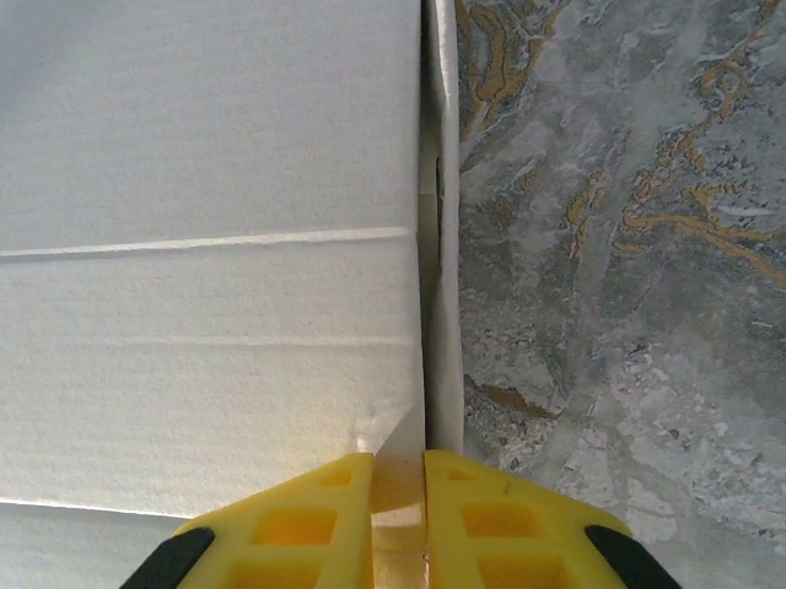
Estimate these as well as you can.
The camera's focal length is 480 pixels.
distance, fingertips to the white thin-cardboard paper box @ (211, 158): 9.3 cm.
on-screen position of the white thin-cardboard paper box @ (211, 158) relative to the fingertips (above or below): Above.
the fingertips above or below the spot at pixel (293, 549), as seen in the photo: Above.
